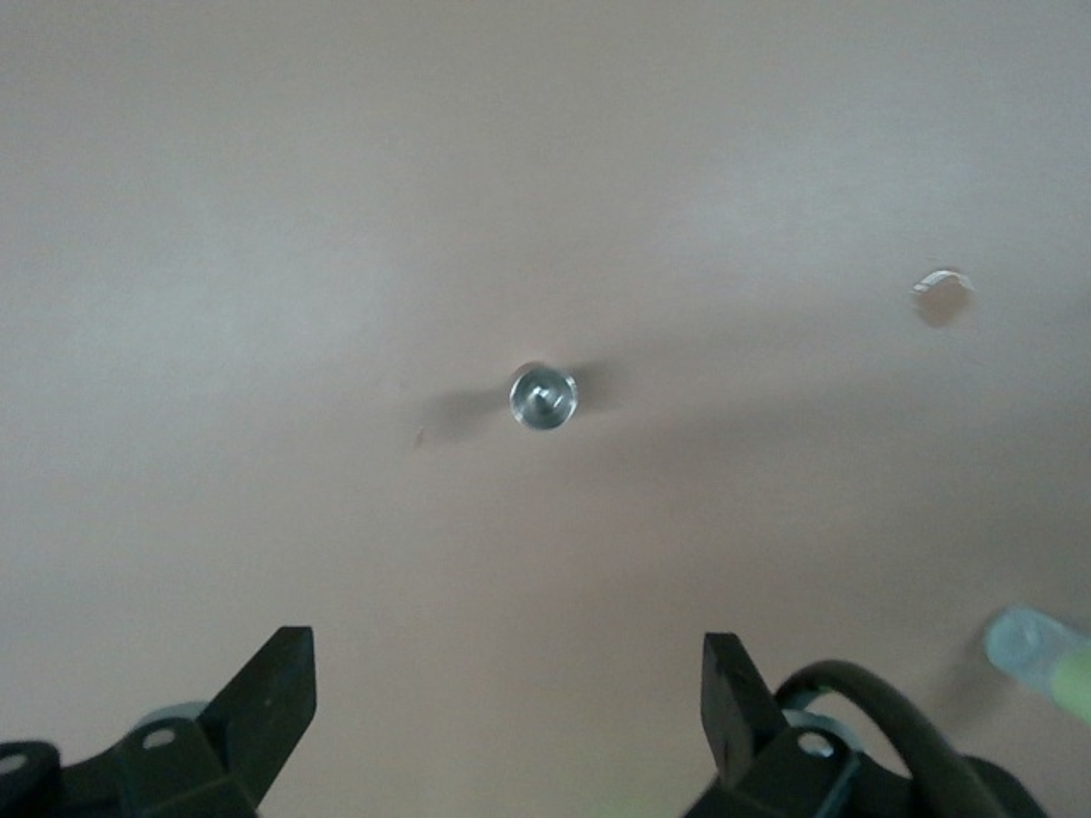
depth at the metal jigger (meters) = 0.510
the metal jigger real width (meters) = 0.051
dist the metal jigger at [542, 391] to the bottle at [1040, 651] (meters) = 0.561
